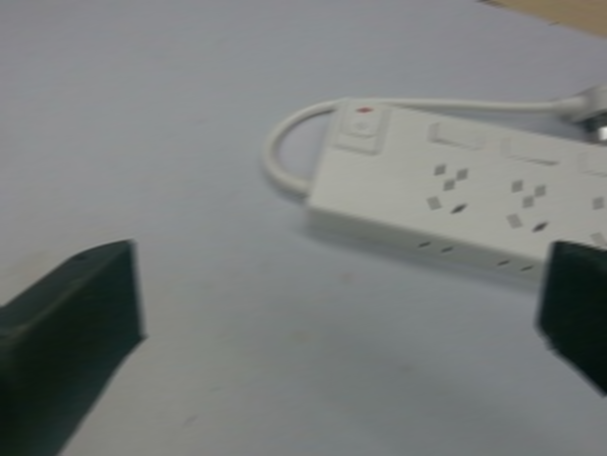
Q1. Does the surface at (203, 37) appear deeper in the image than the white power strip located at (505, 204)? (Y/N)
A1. Y

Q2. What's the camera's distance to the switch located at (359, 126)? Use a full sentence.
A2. The switch located at (359, 126) is at a depth of 25.5 cm.

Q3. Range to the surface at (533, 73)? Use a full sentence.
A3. The surface at (533, 73) lies at roughly 30.8 cm from the camera.

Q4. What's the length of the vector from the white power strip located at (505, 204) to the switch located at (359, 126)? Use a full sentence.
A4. The segment joining the white power strip located at (505, 204) and the switch located at (359, 126) has a length of 9.6 cm.

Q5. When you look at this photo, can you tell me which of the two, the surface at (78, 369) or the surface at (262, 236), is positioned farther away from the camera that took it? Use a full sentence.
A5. Comparing the surface at (262, 236) and the surface at (78, 369), the more distant object is the surface at (262, 236).

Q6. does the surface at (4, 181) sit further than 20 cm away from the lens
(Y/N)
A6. Y

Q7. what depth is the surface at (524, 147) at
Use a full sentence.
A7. In camera coordinates, the surface at (524, 147) has a depth of 24.7 cm.

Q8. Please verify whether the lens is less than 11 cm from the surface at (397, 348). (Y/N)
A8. N

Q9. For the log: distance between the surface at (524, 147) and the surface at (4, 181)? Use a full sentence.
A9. The surface at (4, 181) lies at a distance from the surface at (524, 147) of about 33.5 cm.

